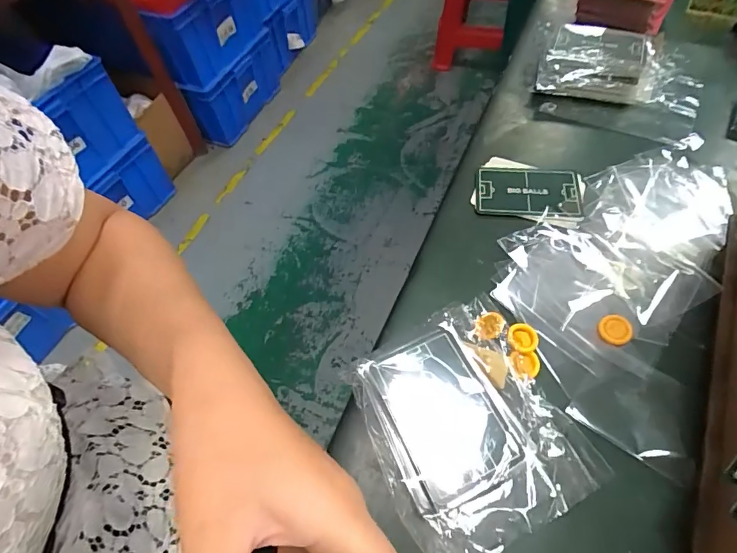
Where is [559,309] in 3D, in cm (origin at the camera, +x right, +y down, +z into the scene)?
(13.3, 2.3, 29.8)

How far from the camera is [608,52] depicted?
0.40 metres

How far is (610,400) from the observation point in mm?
263

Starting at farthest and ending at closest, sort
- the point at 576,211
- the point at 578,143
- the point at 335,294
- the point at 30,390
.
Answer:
1. the point at 335,294
2. the point at 578,143
3. the point at 576,211
4. the point at 30,390

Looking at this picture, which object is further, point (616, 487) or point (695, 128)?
point (695, 128)

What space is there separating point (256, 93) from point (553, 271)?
160.9 centimetres

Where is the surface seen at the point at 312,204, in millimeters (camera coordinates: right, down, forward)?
(-177, -232, 1416)

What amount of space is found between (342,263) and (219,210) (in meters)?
0.48

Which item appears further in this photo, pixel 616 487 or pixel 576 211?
pixel 576 211

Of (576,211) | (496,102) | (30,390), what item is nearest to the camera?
(30,390)

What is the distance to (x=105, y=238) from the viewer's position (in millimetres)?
297

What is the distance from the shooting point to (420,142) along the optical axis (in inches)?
61.32

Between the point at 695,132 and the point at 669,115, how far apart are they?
1.20 inches

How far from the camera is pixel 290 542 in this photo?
17.1 cm

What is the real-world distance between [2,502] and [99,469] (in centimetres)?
14.0

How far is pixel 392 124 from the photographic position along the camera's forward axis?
5.301 ft

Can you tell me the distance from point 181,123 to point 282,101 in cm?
42.9

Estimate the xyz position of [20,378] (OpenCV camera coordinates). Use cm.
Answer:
(-17.0, 5.0, 22.2)

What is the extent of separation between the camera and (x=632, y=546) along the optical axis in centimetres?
21.5

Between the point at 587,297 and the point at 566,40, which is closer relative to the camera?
the point at 587,297

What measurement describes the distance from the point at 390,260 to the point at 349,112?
79.6cm

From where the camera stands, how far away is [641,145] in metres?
0.38

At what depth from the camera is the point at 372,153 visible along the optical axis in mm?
1539
